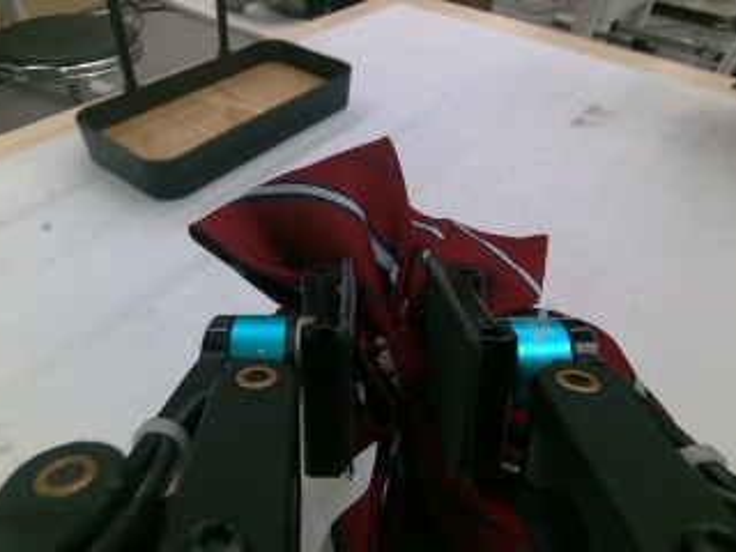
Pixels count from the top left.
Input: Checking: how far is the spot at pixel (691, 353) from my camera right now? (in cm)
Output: about 25.8 centimetres
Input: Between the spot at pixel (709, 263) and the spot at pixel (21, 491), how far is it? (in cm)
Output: about 35.5 centimetres
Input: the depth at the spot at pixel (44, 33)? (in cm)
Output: about 103.5 centimetres
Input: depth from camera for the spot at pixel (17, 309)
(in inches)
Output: about 9.5 inches
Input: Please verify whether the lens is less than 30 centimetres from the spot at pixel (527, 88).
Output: no
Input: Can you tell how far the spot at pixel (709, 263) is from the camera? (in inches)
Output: about 12.2 inches
